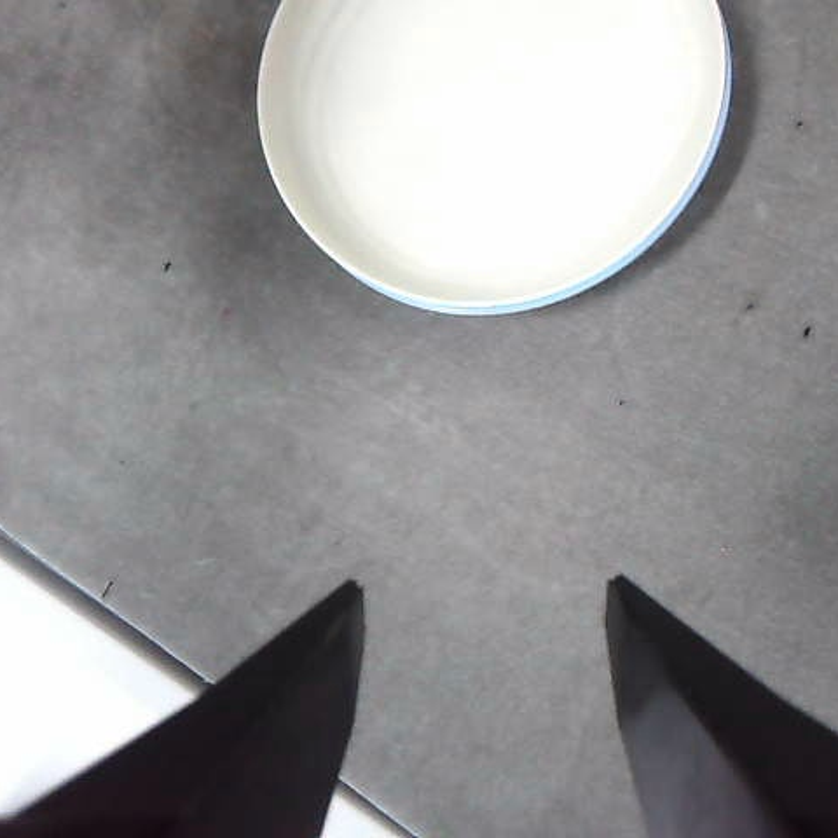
How far away along the pointing direction is the white plate at [494, 142] from the gripper fingertips?
A) 10.9 inches B) 5.0 inches
-> A) 10.9 inches
How far away along the pointing direction is the blue plate at [704, 166] from the gripper fingertips?
A) 15.2 inches B) 26.1 inches C) 5.1 inches D) 8.8 inches
-> D) 8.8 inches
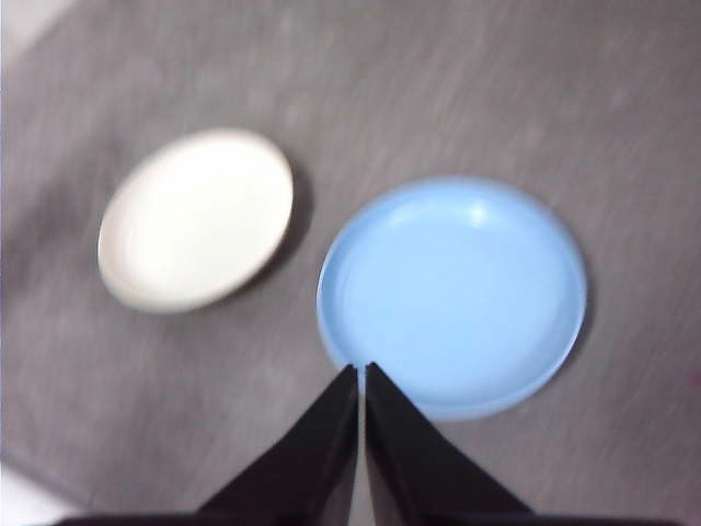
How far away along the pointing direction is the blue plate at [451, 294] from the gripper fingertips?
A) 2.6 inches B) 1.3 inches C) 10.0 inches D) 5.1 inches
-> C) 10.0 inches
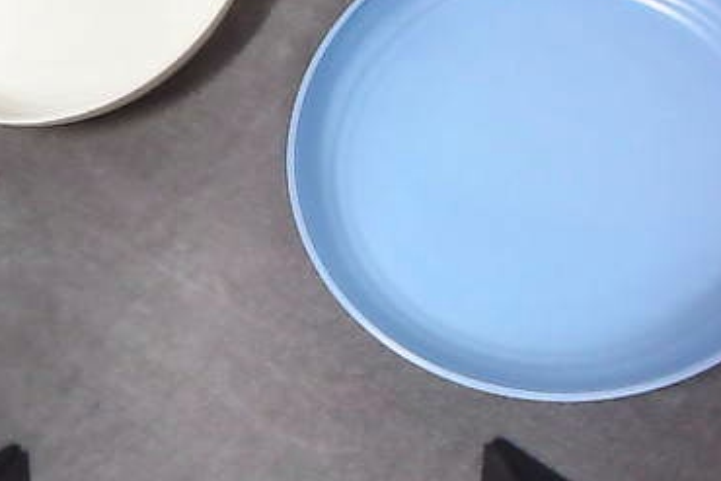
How far away along the pointing direction is the blue plate at [571, 147] from the gripper fingertips?
A) 17.7 inches B) 9.3 inches
-> B) 9.3 inches
